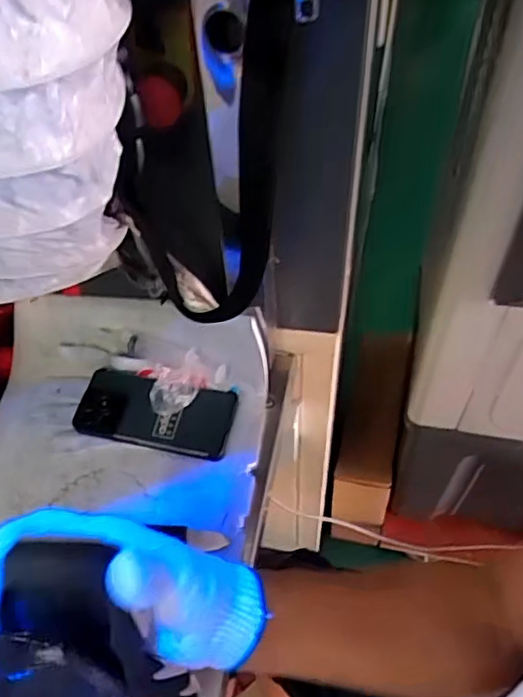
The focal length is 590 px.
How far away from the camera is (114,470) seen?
1.923ft

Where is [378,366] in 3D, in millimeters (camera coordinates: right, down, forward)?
(243, 42, 1261)

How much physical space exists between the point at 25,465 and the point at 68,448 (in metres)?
0.05

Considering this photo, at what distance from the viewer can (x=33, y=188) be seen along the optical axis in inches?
13.20

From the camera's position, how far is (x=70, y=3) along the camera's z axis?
0.29 m

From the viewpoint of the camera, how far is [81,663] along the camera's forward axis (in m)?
0.28

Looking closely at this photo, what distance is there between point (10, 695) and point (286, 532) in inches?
34.27

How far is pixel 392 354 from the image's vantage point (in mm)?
1269

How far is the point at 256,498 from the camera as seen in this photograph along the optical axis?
22.62 inches

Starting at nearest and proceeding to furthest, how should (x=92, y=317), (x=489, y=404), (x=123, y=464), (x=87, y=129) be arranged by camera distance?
(x=87, y=129)
(x=123, y=464)
(x=92, y=317)
(x=489, y=404)

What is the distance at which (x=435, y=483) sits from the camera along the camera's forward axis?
103.8 centimetres

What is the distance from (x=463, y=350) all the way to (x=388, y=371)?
515 mm

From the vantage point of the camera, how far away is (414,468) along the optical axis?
3.291 feet

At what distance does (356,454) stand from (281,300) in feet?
1.80

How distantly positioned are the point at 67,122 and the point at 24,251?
91mm

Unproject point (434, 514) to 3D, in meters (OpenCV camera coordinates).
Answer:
(0.322, 0.314, 1.114)

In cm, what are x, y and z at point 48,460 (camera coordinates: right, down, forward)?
(-22.0, 11.7, 59.5)

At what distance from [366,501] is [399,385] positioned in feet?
0.85

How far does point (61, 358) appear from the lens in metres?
0.66

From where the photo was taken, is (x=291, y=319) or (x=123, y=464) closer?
(x=123, y=464)

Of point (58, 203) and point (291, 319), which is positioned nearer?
point (58, 203)

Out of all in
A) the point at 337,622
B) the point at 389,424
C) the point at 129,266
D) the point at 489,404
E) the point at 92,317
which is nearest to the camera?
the point at 337,622

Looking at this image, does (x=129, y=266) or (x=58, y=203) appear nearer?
(x=58, y=203)
